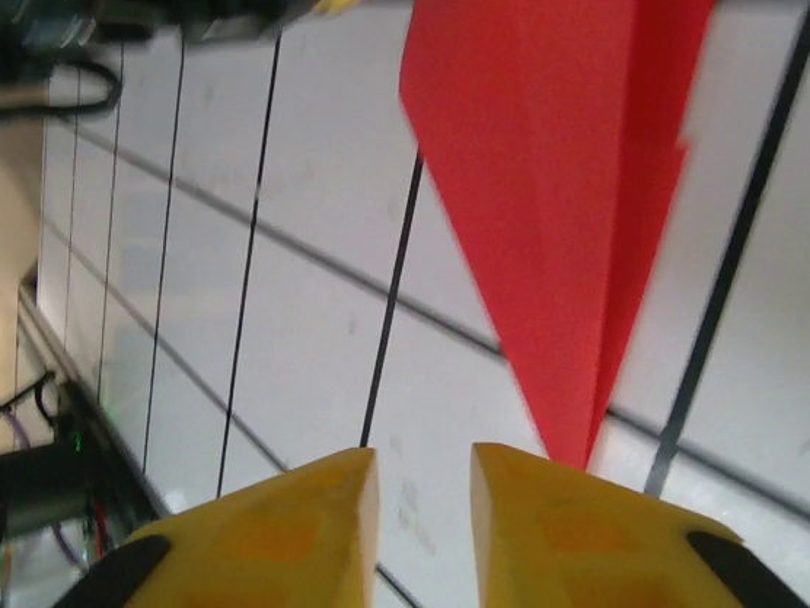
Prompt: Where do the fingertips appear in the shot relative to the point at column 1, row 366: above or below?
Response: below

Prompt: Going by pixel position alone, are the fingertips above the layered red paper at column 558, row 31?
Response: no

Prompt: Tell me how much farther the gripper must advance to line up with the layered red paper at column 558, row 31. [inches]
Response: 3.7

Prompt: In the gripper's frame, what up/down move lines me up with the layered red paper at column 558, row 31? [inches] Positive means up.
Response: 2.4

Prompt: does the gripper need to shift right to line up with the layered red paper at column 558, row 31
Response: yes

